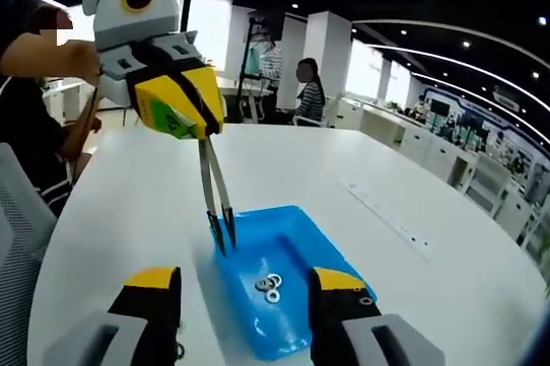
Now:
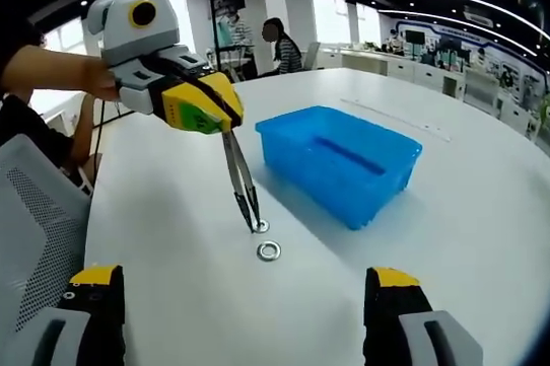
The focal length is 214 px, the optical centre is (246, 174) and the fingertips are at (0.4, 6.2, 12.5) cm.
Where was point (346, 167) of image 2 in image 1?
[295, 283]
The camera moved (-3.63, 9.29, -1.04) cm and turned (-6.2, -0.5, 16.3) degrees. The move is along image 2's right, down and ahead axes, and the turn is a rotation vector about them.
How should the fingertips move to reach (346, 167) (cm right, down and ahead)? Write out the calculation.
Match in image 1: (295, 283)
Lens distortion: too large to triangulate
Depth ≈ 24.3 cm
Right of the camera ≈ 12.2 cm
Down from the camera ≈ -0.8 cm
From the fingertips = (right, down, depth) - fingertips = (12.2, -0.8, 24.3) - (0.4, 6.2, 12.5) = (11.8, -7.0, 11.8) cm
If I closed now, would that point be between the fingertips? no
